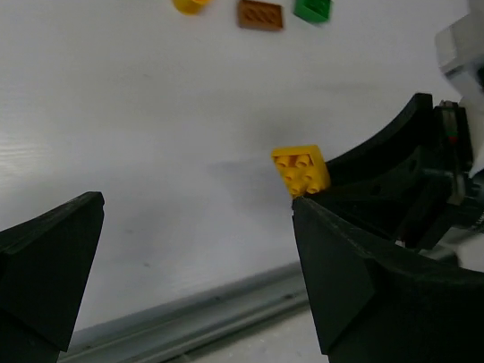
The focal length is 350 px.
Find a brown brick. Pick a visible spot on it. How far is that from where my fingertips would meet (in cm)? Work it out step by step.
Where the fingertips would meet: at (195, 202), depth ≈ 14.9 cm
Brown brick: at (259, 13), depth ≈ 43.2 cm
Forward = object depth - fingertip depth = 43.2 - 14.9 = 28.3 cm
Right of the fingertips ≈ 6.7 cm
Down from the fingertips ≈ -20.1 cm
Total distance = √(forward² + right² + down²) = √(28.3² + 6.7² + (-20.1)²) = 35.4 cm
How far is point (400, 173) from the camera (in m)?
0.221
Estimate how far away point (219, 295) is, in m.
0.405
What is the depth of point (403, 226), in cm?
24.5
